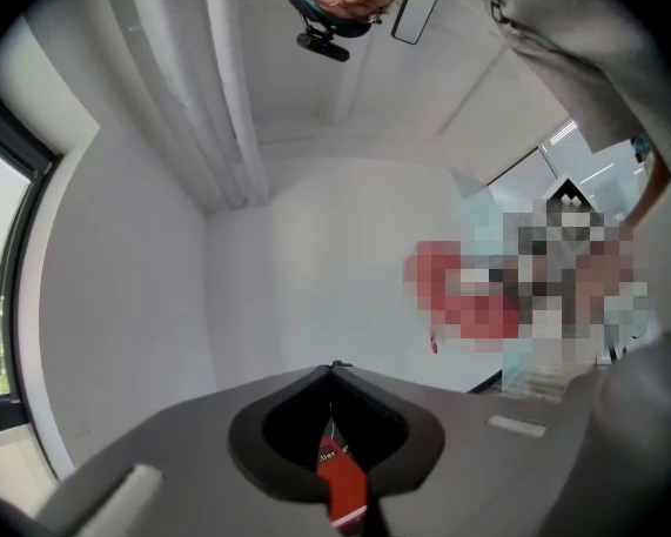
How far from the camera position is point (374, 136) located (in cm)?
154.7

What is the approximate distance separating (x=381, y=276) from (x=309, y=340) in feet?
2.148

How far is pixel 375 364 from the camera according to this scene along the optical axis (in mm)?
1095

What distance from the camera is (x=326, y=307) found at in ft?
3.757

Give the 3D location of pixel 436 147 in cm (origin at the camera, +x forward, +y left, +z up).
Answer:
(164.2, -112.8, 136.5)

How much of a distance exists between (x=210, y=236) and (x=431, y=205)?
1823 millimetres

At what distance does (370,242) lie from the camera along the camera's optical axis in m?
1.279

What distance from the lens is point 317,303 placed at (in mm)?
1145

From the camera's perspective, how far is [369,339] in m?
1.129

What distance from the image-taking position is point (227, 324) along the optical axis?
1.034m

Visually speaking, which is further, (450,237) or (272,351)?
(450,237)

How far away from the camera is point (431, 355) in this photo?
115.2 cm

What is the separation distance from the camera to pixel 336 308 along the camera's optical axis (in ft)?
3.777

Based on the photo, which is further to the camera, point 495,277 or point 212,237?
point 212,237

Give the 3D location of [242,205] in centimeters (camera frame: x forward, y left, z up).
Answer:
(123.5, 70.7, 49.6)

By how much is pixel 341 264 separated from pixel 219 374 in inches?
44.81

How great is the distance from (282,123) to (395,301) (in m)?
1.984

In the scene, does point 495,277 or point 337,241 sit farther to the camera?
point 337,241

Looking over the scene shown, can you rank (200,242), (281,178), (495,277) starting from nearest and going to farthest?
(495,277) → (200,242) → (281,178)

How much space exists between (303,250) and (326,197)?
0.462 m

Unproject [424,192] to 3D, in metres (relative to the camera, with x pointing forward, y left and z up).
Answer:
(1.459, -0.805, 0.697)

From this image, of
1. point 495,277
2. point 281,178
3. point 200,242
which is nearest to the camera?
point 495,277

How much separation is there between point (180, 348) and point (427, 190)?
2114 millimetres
